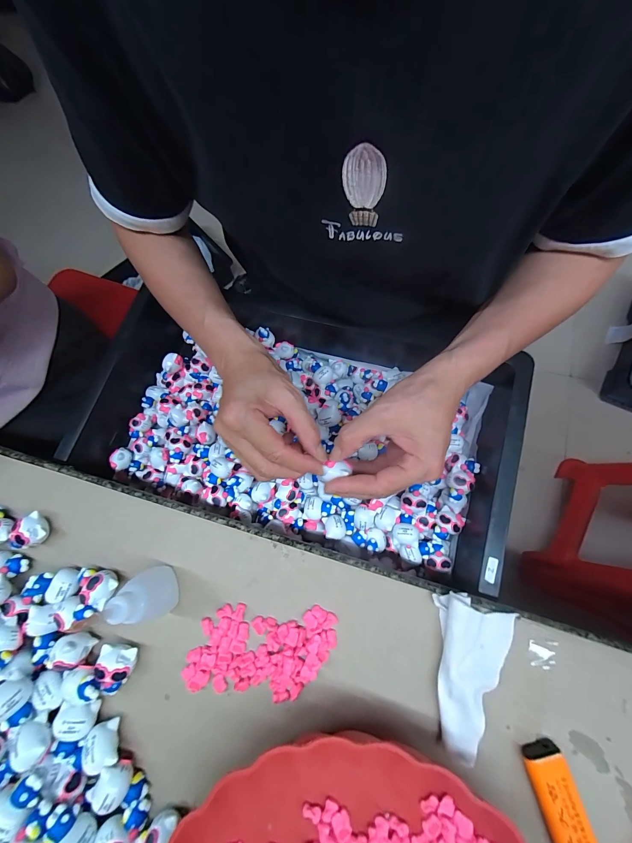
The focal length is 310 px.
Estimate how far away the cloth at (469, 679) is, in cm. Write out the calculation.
Edge pixels: (463, 594), (470, 766)
Real size ≈ 11.8 cm
Apparent size = √((470 − 463)² + (766 − 594)²) = 172 px
Distance = focal length × real size ÷ apparent size = 310 × 11.8 ÷ 172 = 21.3 cm
